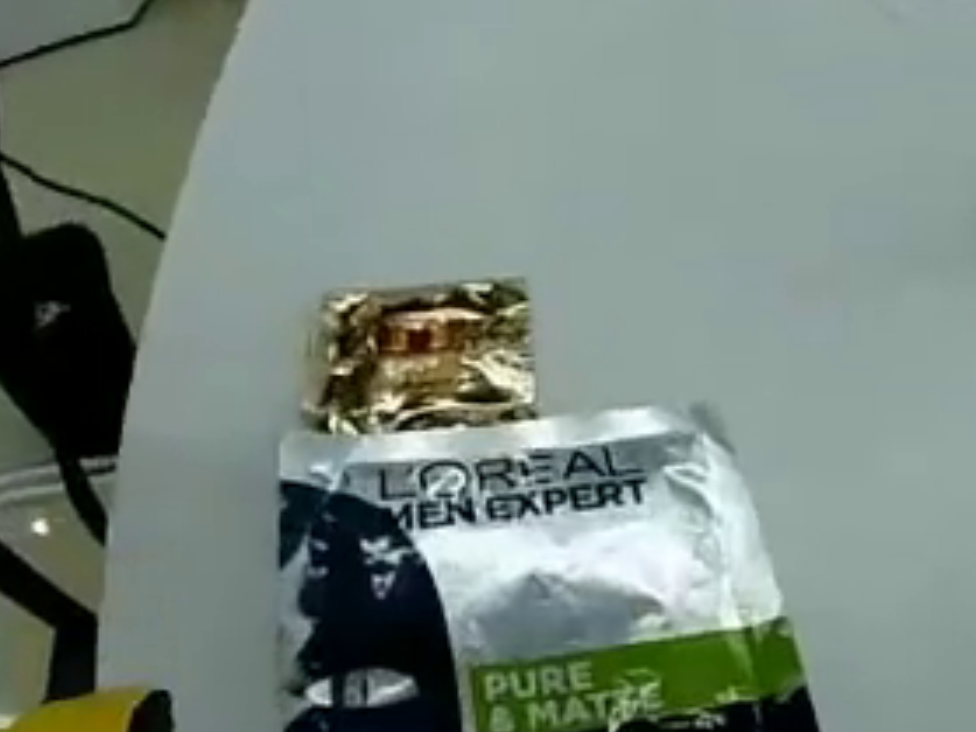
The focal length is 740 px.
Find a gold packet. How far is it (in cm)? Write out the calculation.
Position in the image: (425, 351)
Edge pixels: (309, 365), (528, 349)
Size in pixels = sqrt((528 - 309)**2 + (365 - 349)**2) = 220 px
Real size ~ 6.3 cm
Distance from the camera = focal length * real size / size in pixels = 740 * 6.3 / 220 = 21.2 cm
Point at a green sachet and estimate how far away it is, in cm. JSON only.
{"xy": [571, 730], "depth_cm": 14.1}
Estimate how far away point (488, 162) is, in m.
0.266
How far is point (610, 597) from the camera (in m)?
0.161
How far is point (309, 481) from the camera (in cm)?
17.4
